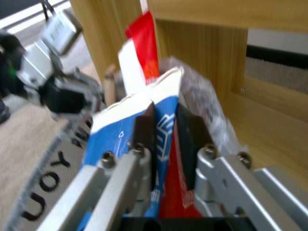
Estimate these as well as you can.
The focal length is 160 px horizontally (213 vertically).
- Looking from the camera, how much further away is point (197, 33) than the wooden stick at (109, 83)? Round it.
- 7 inches
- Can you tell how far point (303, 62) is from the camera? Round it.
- 27 inches
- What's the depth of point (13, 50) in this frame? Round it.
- 8 inches
